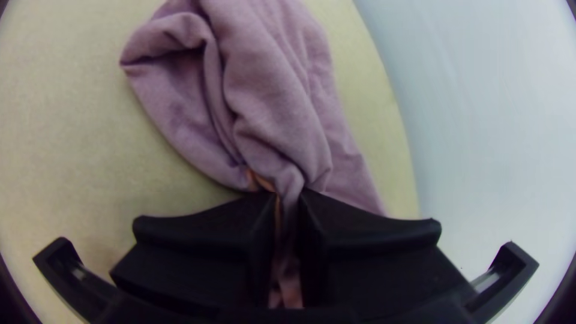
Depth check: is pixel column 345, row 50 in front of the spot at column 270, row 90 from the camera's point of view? No.
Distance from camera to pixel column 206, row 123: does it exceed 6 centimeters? Yes.
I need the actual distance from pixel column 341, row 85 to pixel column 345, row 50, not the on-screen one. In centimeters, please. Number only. 5
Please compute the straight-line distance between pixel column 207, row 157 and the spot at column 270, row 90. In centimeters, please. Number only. 4
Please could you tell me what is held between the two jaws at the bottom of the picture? A bunched piece of fabric
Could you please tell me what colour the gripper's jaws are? The gripper's jaws are black.
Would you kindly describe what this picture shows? A gripper is holding a bunched-up piece of soft mauve fabric over a pale yellowish surface, with a whitish area to the right.
